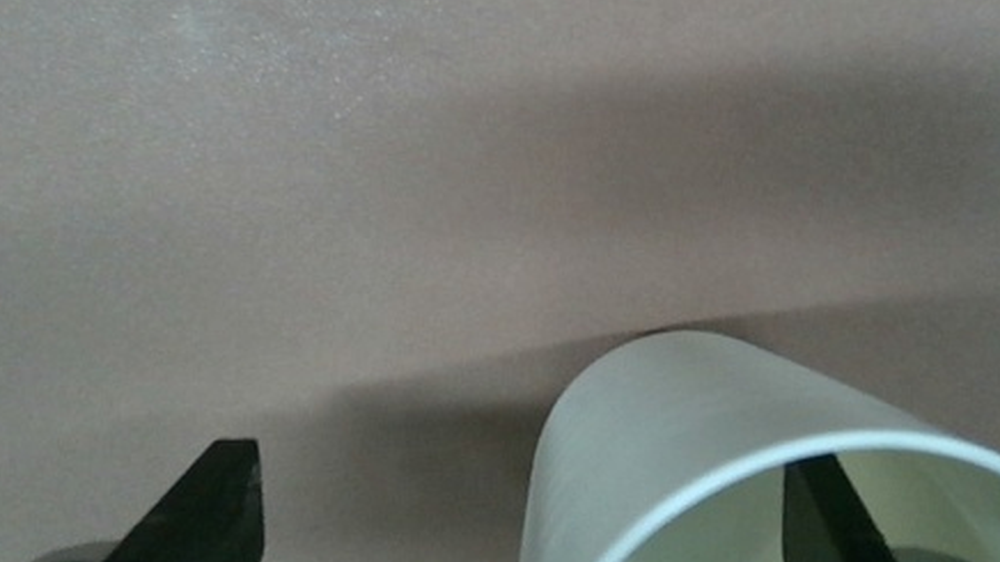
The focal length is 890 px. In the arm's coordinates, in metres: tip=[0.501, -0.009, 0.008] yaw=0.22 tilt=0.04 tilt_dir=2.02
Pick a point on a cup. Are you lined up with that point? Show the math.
Cup: at (686, 455)
Spot straight below the gripper: (522, 492)
Error right in the image ≈ 0.025 m
Error up in the image ≈ 0.025 m
Image right, in the arm's axes = (cos(yaw), sin(yaw)) = (cos(0.22), sin(0.22)) = (0.976, 0.218)
Image up, in the arm's axes = (-sin(yaw), cos(yaw)) = (-0.218, 0.976)
Move = error right * image right + error up * image up = 0.025 * (0.976, 0.218) + 0.025 * (-0.218, 0.976) = (0.019, 0.030) m
Goal = tip + move = (0.501, -0.009) + (0.019, 0.030) = (0.520, 0.021) m
Length of the move = sqrt(0.019^2 + 0.030^2) = 0.036 m
Lined up (within 0.02 m)? 0.036 >= 0.02, so no
